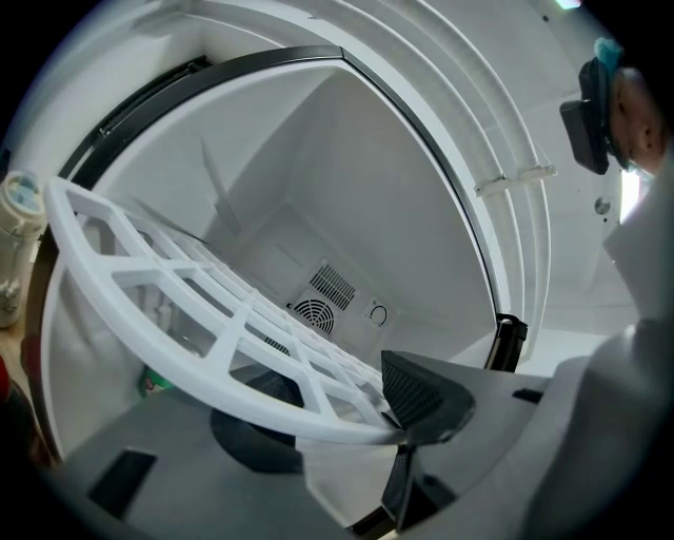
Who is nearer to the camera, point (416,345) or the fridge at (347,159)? the fridge at (347,159)
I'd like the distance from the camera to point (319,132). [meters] 0.108 meters
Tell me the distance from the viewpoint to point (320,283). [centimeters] 27.4 centimeters
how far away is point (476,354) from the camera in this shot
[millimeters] 183 millimeters
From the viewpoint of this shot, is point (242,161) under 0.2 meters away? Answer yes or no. yes
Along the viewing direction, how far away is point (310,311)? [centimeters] 25.5 centimeters
